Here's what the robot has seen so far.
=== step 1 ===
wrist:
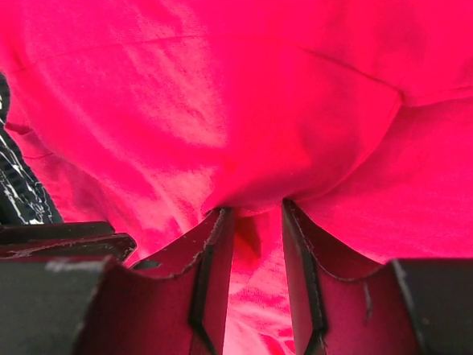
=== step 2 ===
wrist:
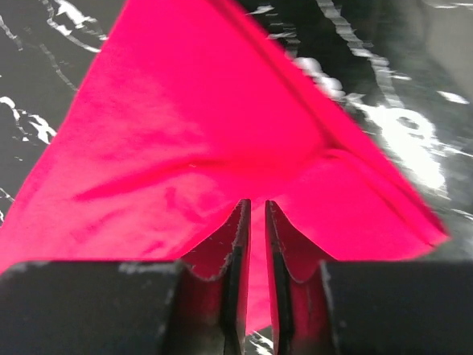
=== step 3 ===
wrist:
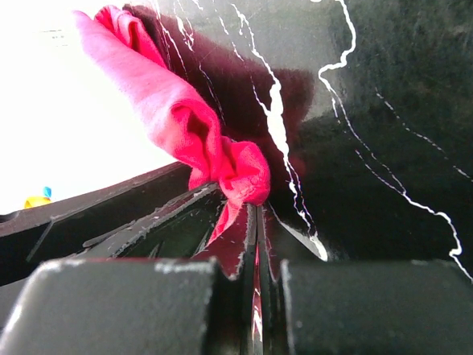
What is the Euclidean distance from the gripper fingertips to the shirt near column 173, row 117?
About 5.5 cm.
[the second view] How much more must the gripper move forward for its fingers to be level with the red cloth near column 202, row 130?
About 6.2 cm.
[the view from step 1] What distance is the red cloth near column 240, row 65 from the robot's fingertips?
About 6.4 cm.
